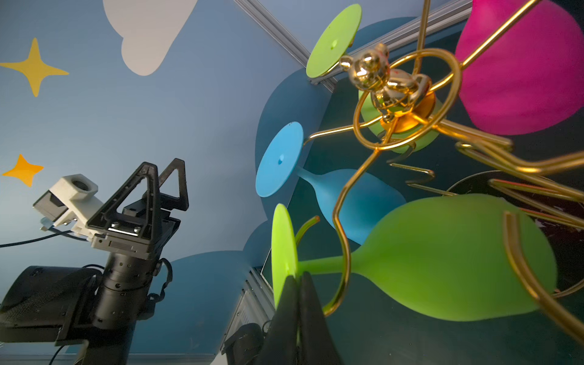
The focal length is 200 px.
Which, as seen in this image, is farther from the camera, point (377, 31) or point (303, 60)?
point (303, 60)

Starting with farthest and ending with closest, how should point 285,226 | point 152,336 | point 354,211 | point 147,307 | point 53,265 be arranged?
1. point 152,336
2. point 53,265
3. point 147,307
4. point 354,211
5. point 285,226

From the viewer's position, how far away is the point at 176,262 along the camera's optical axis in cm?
61.7

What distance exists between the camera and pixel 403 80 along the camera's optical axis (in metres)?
0.118

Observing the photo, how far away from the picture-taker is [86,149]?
496 mm

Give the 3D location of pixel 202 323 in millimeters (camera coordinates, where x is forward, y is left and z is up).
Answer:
(670, 298, -479)

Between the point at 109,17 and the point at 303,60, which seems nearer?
the point at 109,17

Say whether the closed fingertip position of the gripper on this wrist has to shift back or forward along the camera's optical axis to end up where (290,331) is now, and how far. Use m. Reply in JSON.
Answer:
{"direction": "back", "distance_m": 0.031}

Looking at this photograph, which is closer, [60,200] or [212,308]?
[60,200]

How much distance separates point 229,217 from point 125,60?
49.1cm

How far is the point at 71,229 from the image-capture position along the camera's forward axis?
26.5cm

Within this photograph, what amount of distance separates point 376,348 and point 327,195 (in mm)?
300

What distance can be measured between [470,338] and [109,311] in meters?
0.459

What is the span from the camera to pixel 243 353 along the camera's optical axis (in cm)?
37.2

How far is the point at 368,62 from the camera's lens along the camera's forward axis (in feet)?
0.357

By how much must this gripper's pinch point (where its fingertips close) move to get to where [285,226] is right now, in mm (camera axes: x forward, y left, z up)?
(13, 3, 21)

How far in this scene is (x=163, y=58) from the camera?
1.834 ft

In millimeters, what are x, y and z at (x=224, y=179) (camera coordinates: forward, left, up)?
(669, 226, -39)

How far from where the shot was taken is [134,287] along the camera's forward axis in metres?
0.266

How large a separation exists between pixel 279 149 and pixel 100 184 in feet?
1.834

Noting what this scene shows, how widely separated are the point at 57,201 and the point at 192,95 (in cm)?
42.3

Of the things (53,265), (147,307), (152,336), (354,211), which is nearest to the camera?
(354,211)

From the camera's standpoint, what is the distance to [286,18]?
0.650m

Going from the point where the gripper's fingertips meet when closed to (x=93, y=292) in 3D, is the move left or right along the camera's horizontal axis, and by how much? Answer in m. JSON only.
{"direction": "left", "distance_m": 0.253}

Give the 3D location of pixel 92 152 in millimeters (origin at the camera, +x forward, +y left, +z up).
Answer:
(502, 492, 31)

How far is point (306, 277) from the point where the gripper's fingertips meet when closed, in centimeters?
1.2

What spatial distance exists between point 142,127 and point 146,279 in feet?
1.372
